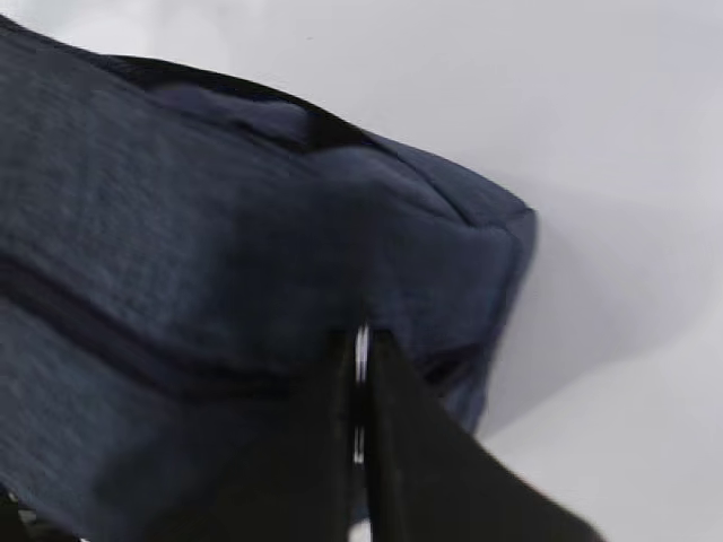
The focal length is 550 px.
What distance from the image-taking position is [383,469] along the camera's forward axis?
72mm

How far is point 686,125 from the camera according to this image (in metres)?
0.260

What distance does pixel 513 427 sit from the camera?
0.263 meters

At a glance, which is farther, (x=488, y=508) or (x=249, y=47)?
(x=249, y=47)

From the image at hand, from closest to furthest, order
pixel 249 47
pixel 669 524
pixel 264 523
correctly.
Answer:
1. pixel 264 523
2. pixel 669 524
3. pixel 249 47

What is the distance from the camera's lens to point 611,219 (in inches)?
10.40

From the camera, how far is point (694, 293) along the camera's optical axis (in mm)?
245

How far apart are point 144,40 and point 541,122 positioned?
1.022 feet

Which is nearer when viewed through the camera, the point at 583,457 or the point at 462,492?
the point at 462,492

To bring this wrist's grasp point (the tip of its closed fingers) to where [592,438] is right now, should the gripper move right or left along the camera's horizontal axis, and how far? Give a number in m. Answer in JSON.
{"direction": "right", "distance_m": 0.103}

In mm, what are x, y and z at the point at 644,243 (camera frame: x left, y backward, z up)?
(-129, -256, 3)

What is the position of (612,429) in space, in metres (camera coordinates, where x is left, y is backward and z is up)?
(-0.110, -0.247, -0.079)

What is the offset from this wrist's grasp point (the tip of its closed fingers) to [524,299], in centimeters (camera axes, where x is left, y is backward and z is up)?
(-8.0, -15.2, 0.1)

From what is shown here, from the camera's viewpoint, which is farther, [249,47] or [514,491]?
[249,47]

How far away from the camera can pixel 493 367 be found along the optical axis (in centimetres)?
27.2

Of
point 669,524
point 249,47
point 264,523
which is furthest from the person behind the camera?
point 249,47

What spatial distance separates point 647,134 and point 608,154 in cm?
1.9

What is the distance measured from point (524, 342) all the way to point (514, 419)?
3.6 cm

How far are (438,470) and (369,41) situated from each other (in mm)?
315

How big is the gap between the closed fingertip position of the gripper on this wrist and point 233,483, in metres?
0.057

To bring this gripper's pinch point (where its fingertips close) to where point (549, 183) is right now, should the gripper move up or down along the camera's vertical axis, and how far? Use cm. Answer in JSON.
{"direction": "up", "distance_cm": 5.9}

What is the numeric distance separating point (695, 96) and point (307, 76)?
0.217 m

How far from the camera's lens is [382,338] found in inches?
4.33

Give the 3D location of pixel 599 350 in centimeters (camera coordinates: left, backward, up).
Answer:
(-10.8, -25.5, -4.6)

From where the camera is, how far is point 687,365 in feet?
0.796

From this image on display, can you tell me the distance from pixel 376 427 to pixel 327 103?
28.7 centimetres

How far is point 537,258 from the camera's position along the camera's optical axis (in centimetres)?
27.5
